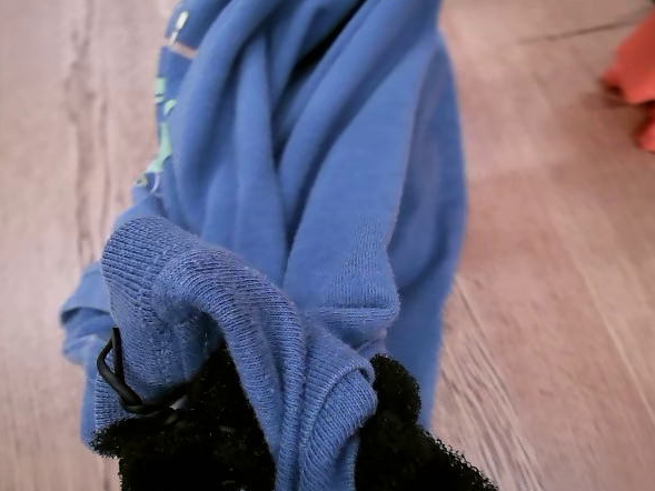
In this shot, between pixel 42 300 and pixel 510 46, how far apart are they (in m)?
0.34

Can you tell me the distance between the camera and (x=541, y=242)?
0.22 meters

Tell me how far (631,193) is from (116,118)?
1.033 feet

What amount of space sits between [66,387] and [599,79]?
1.239 feet

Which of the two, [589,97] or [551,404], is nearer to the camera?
[551,404]

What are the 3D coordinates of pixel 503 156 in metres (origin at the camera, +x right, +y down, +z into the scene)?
(0.112, -0.057, 0.246)

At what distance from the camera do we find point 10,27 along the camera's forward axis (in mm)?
243

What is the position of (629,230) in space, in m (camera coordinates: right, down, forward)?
(0.176, -0.009, 0.226)

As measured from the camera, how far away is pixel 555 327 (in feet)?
0.68

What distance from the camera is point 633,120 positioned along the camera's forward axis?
0.26 metres

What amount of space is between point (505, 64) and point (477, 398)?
8.83 inches

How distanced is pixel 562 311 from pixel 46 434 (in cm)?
26.5

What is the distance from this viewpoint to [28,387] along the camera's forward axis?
18.7 centimetres

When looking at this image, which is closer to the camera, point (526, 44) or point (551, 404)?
point (551, 404)

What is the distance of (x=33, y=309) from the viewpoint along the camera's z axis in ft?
0.65

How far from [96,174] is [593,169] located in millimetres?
298

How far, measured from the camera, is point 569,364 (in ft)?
0.66

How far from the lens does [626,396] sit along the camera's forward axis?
19.6 centimetres

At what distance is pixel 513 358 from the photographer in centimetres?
20.1

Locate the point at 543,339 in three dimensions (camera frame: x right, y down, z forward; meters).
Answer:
(0.113, 0.049, 0.205)

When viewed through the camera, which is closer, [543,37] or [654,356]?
[654,356]
